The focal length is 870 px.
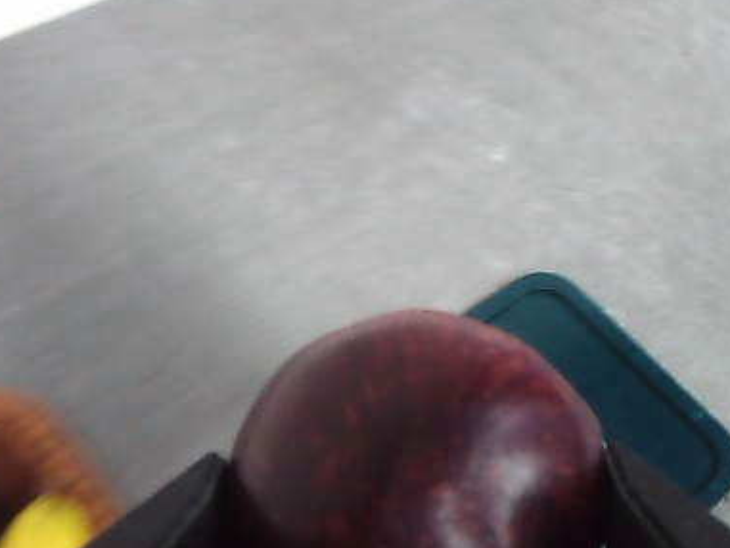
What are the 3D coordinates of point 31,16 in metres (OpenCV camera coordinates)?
(-0.228, -0.177, 0.614)

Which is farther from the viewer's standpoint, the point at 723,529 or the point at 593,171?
the point at 593,171

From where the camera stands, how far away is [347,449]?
0.104m

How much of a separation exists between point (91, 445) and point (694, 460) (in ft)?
1.036

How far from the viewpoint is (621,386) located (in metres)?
0.483

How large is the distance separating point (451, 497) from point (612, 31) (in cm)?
62.5

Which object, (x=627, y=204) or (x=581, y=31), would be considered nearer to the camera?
(x=627, y=204)

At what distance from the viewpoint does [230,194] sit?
0.552m

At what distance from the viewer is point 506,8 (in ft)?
2.195

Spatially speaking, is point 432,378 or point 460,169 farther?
point 460,169

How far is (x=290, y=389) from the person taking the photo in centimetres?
11.6

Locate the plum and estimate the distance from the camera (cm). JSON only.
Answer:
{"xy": [420, 512], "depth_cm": 9.9}

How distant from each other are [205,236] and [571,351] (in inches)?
9.00

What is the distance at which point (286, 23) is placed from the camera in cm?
64.5

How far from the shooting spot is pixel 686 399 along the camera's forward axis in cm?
47.5

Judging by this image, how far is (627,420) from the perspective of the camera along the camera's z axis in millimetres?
472

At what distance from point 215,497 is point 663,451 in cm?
40.0

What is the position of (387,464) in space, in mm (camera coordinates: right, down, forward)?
(3, 22, 102)
